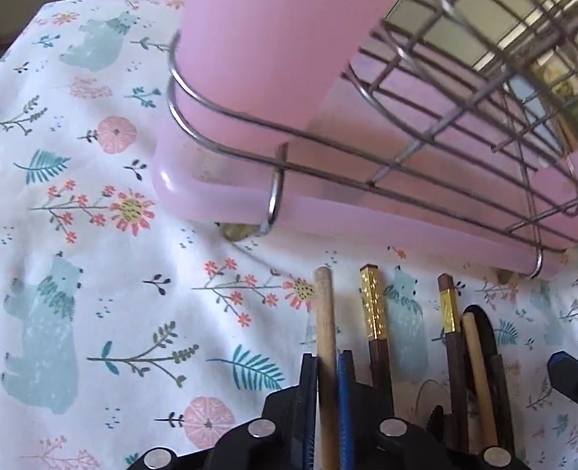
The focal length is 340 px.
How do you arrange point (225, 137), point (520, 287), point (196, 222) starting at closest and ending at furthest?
point (225, 137)
point (196, 222)
point (520, 287)

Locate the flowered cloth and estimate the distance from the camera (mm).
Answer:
[68,255], 98 mm

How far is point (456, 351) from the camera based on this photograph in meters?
0.13

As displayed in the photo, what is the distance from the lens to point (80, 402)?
8.2cm

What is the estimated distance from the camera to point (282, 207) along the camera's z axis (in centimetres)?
10.0

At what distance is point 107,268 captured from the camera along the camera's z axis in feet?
0.33

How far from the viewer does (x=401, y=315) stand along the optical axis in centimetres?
13.1

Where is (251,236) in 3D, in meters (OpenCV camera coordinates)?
(-0.014, 0.001, 0.124)

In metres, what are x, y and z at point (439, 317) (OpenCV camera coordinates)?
(0.068, 0.036, 0.138)

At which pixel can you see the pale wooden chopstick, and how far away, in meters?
(325, 320), 0.111 meters

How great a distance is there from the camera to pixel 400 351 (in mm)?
124

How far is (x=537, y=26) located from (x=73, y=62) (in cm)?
54.4

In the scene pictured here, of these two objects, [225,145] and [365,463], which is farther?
[225,145]

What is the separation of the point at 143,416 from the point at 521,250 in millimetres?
171

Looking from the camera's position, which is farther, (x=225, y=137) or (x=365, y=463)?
(x=225, y=137)

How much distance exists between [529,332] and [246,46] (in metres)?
0.21

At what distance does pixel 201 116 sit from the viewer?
0.292ft

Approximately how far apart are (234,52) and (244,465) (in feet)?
0.30

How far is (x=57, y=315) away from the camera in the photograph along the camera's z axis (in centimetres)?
9.0
